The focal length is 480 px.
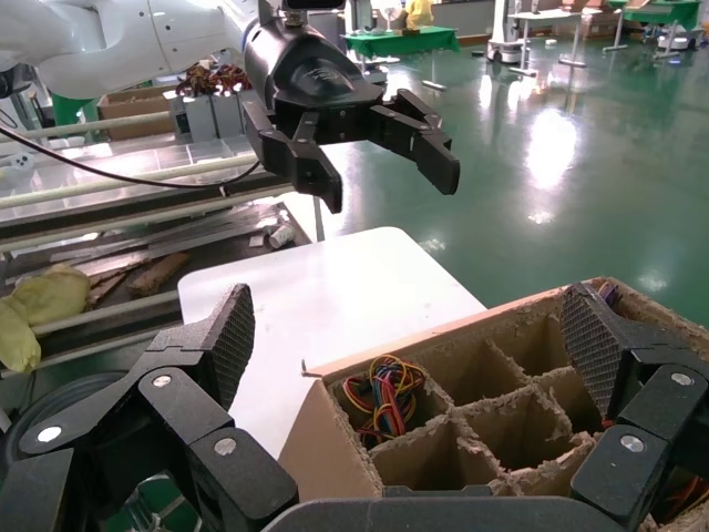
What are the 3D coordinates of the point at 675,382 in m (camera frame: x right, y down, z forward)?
(0.064, 0.023, 0.093)

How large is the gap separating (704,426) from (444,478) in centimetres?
41.4

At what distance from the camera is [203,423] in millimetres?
88

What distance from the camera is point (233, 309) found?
134 mm

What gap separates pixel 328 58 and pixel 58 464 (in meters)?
0.334

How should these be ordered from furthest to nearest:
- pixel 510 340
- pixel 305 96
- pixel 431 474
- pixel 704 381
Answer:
pixel 510 340 > pixel 431 474 > pixel 305 96 > pixel 704 381

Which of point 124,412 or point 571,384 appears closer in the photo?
point 124,412

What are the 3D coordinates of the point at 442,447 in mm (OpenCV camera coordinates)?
(82, 169, 445)

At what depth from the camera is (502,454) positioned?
50.1 cm

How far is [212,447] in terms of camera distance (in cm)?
8.3

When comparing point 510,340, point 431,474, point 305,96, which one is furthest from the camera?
point 510,340

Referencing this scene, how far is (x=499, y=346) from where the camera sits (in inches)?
21.37

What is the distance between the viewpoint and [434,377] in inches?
20.78

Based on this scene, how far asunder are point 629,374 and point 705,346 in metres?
0.484

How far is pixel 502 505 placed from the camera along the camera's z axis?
0.065 meters

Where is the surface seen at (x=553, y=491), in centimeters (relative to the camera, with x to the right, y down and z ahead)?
(17.2, 19.6, 40.7)

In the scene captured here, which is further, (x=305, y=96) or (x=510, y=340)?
(x=510, y=340)

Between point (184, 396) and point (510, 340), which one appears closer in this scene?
point (184, 396)

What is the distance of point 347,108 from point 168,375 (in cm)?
28.6

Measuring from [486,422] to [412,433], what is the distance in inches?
3.29

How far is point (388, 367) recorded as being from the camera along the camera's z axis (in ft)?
1.599

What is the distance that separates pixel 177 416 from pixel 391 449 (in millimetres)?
360

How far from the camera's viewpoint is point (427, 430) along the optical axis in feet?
1.411
